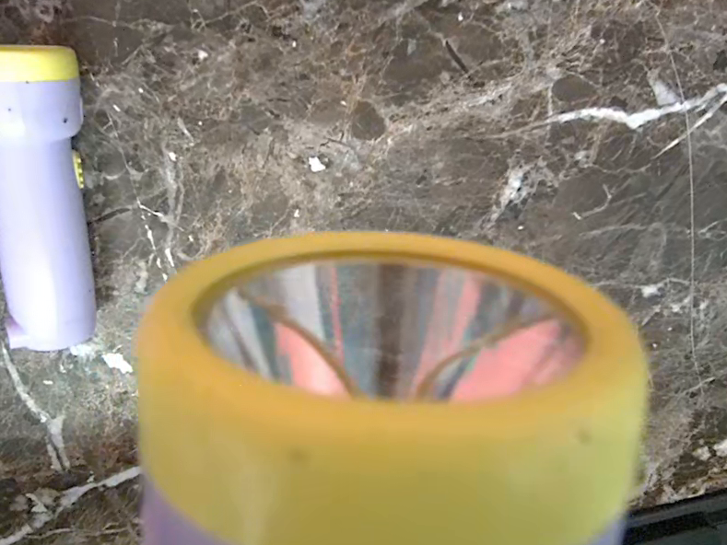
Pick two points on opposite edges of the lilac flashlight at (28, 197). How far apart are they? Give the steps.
Real span ≈ 11.8 cm
Edge pixels: (12, 46), (45, 349)
Span in pixels = sqrt((45 - 12)^2 + (349 - 46)^2) = 305 px
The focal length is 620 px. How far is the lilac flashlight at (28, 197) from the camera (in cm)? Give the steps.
Distance from the camera = focal length * real span / span in pixels = 620 * 11.8 / 305 = 24.0 cm
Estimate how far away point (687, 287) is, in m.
0.33
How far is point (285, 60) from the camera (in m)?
0.28
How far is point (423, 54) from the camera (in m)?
0.28
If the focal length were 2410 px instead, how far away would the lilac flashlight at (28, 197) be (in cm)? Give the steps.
Distance from the camera = focal length * real span / span in pixels = 2410 * 11.8 / 305 = 93.2 cm
